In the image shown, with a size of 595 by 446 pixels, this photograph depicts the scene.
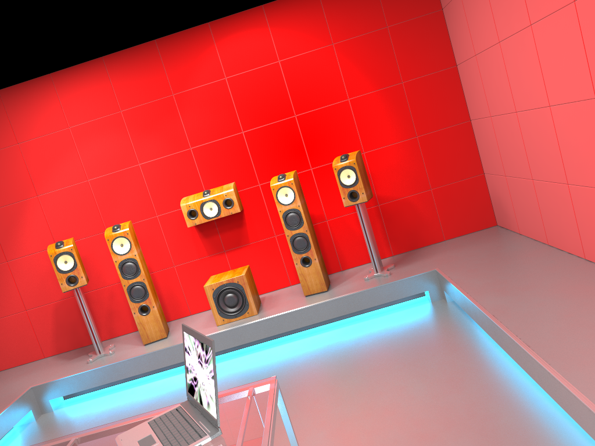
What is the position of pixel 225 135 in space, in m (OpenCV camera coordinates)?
(-0.65, -0.80, 4.68)

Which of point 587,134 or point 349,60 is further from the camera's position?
point 349,60

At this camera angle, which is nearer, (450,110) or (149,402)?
(149,402)

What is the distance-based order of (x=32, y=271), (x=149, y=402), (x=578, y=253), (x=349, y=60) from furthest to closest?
(x=32, y=271)
(x=349, y=60)
(x=149, y=402)
(x=578, y=253)

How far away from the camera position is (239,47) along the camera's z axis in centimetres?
457

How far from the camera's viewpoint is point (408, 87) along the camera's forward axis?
15.1 feet

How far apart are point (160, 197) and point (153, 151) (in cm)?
42

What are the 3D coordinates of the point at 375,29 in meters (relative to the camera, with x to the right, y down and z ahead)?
(0.69, -1.70, 4.54)

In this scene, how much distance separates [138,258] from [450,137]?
9.62 feet

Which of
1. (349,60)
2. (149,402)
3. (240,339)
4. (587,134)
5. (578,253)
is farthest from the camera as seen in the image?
(349,60)

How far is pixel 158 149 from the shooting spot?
4.71 m

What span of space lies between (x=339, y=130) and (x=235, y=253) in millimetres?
1486

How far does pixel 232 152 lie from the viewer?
470cm

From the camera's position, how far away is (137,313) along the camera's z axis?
4.34 meters

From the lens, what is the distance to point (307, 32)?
4549mm

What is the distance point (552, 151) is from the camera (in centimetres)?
330

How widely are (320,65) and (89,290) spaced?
301cm

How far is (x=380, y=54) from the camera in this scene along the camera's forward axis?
4568 mm

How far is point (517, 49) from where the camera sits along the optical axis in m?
3.35

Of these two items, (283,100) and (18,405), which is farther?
(283,100)

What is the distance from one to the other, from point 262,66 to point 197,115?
0.73m

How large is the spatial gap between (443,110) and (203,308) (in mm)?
2879

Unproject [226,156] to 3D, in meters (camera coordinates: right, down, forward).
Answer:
(-0.64, -0.61, 4.71)
